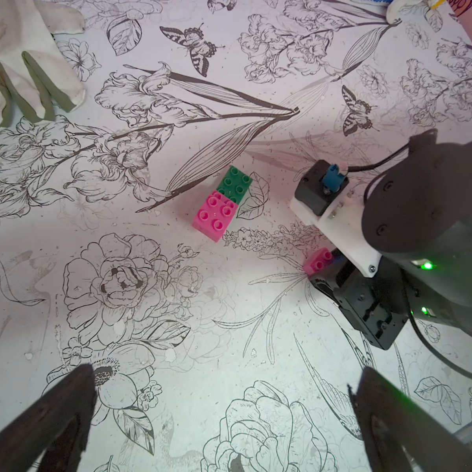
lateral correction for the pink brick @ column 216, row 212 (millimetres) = left by 10
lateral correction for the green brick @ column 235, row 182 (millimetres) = right by 10
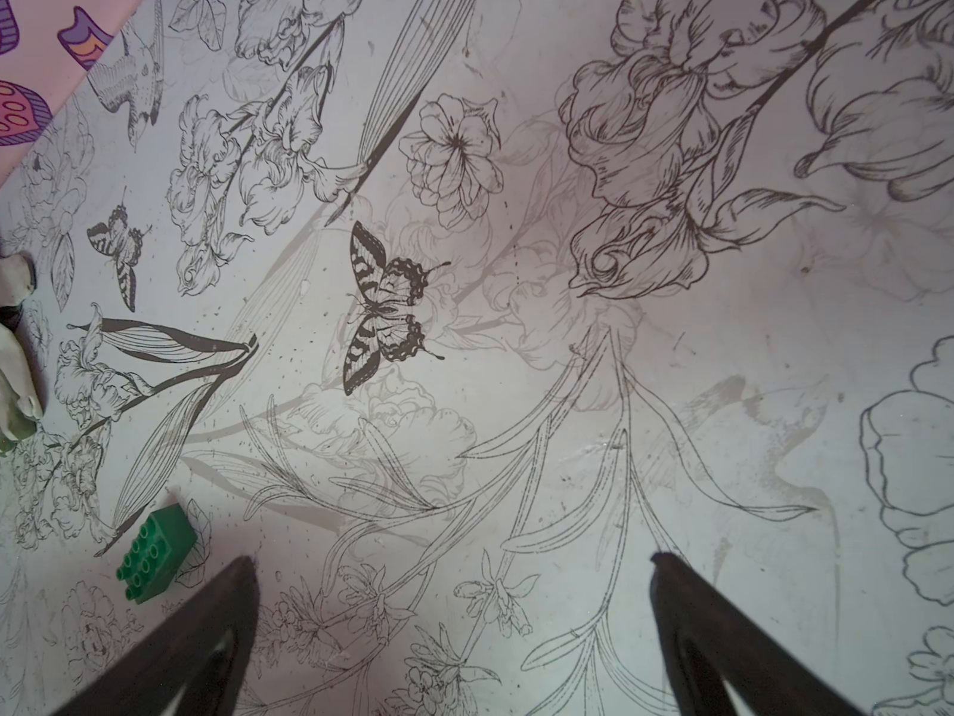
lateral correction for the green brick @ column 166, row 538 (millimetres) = left by 203
